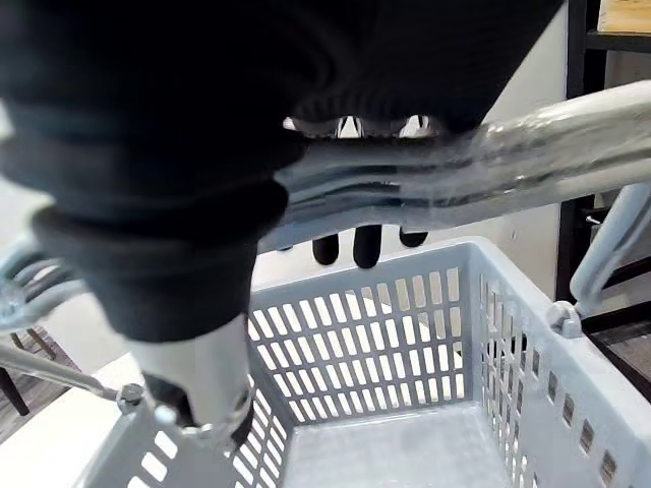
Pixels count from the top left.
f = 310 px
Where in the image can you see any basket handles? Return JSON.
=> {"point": [529, 153]}
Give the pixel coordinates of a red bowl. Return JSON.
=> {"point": null}
